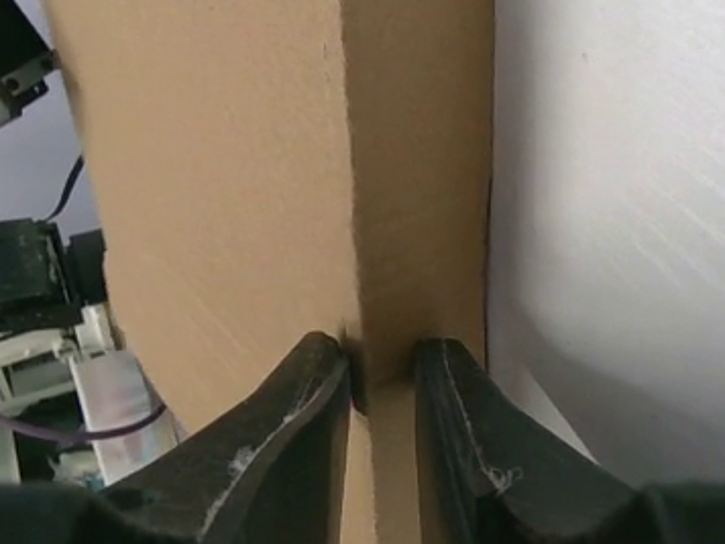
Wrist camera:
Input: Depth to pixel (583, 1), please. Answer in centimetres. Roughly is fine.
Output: 11 cm
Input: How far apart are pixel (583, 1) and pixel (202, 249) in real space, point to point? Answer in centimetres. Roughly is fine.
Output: 13 cm
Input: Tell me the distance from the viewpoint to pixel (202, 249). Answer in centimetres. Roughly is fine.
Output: 21 cm
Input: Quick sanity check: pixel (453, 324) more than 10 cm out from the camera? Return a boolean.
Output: True
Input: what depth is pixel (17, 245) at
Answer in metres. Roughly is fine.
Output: 0.64 m
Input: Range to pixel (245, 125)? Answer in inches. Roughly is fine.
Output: 6 in
